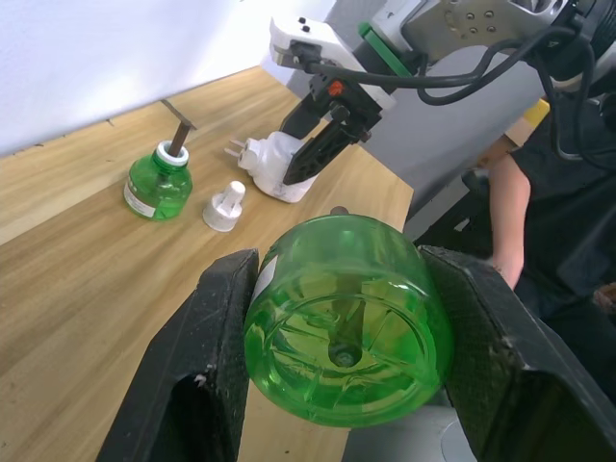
Planning a pinch grasp on the green translucent bottle at x=349, y=341: how wide is it in millimetres? Return JSON.
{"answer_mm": 41}

Say the depth of the white cap at x=223, y=209. Answer in millimetres. Return JSON.
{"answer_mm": 295}

How wide is the white cap at x=223, y=209 from the gripper's point of view in millimetres? Return JSON.
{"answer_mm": 24}

depth from camera for the green translucent bottle at x=349, y=341
Answer in millimetres. Return JSON.
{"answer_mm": 78}

